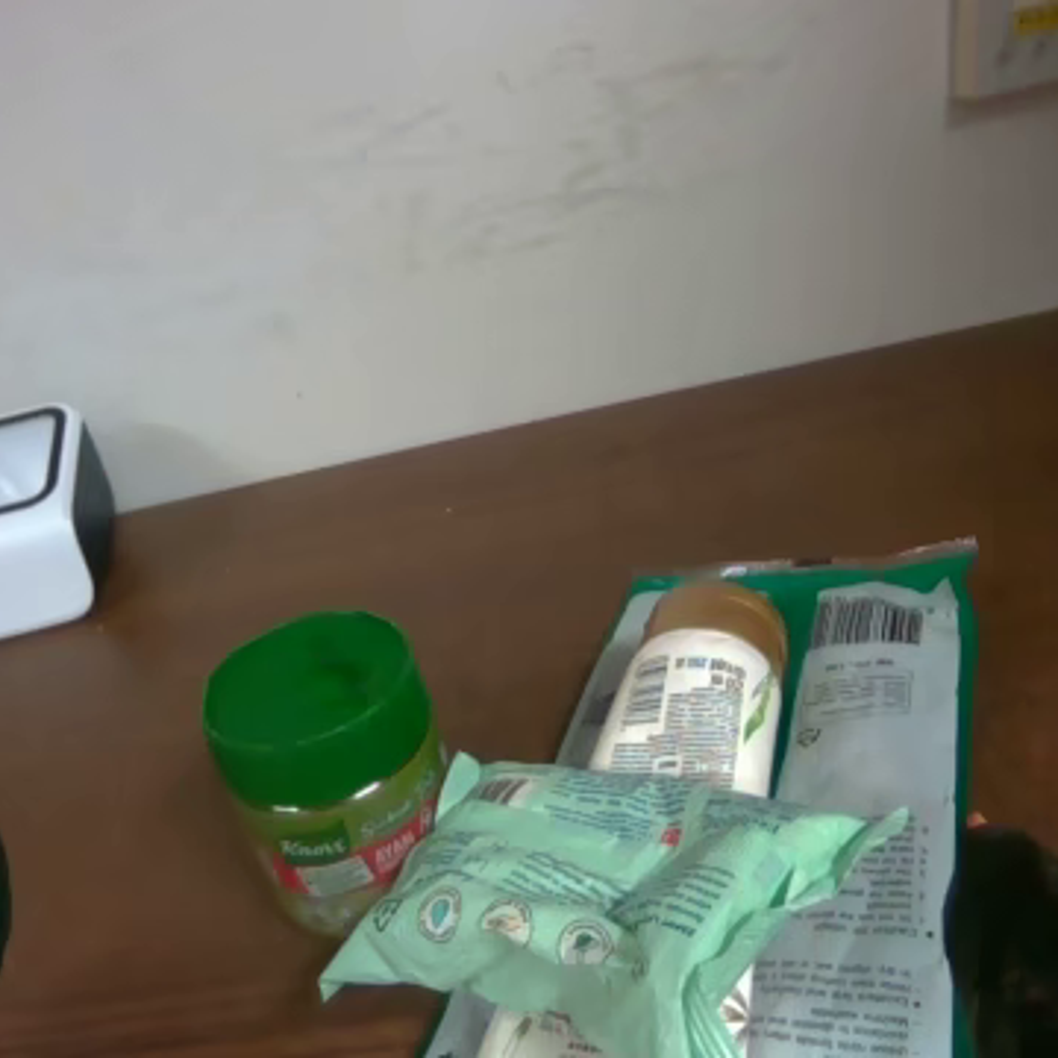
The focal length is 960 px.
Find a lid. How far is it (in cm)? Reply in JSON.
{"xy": [315, 718], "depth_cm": 26.7}
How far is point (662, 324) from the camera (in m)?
0.606
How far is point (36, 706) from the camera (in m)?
0.459
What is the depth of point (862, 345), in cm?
61.7
